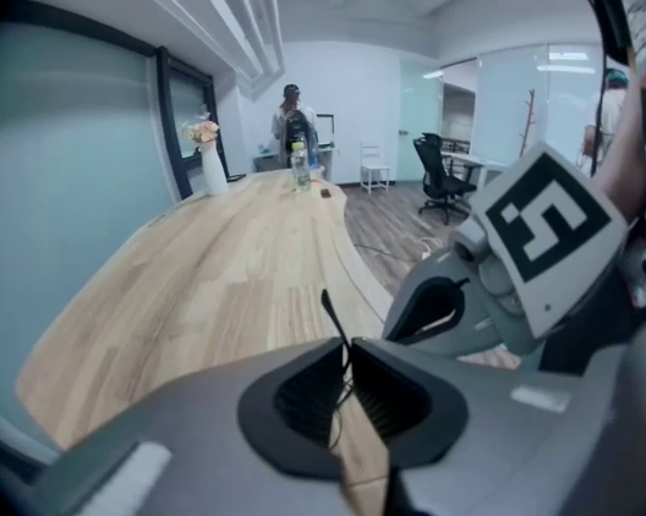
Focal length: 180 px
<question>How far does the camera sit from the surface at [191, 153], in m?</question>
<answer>roughly 1.481 m</answer>
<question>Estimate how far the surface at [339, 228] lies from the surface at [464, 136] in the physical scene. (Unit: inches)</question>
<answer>roughly 168.9 in</answer>
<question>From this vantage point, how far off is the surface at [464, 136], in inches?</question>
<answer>roughly 104.7 in</answer>
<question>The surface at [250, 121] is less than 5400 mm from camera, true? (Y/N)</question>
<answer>Y</answer>
